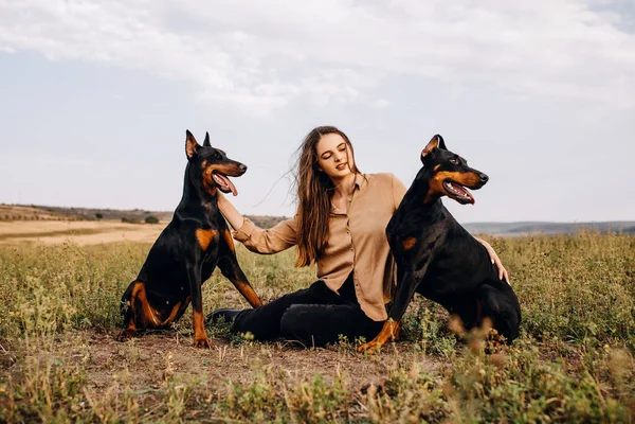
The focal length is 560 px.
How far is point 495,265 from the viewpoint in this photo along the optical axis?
4.48 meters

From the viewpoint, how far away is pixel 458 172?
13.1 ft

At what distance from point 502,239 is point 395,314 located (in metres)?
5.90

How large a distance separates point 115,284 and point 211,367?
280cm

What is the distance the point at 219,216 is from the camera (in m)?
4.66

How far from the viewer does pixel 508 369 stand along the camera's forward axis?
3094mm

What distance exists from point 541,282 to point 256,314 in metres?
2.86

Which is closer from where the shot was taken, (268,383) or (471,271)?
(268,383)

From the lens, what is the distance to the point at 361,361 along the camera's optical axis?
3787 mm

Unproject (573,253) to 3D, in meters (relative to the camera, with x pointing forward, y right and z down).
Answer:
(8.02, 3.65, 0.60)

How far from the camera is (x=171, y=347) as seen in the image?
4.33 meters

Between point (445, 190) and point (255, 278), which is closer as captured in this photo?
point (445, 190)

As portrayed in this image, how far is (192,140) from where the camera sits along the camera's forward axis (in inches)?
182

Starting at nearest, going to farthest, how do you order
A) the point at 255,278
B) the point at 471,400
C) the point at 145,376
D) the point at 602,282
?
the point at 471,400 → the point at 145,376 → the point at 602,282 → the point at 255,278

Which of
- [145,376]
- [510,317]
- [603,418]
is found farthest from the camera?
[510,317]

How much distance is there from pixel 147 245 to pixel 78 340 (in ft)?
27.0

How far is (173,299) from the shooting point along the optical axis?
15.6 feet

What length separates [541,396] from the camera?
2.50 metres

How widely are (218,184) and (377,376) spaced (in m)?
2.01

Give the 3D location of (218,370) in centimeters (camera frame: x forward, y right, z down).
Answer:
(358, -63, 101)

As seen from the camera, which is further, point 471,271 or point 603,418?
point 471,271

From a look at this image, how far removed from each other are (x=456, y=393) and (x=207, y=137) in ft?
10.2

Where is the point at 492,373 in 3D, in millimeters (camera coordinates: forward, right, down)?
(2865, 895, 825)
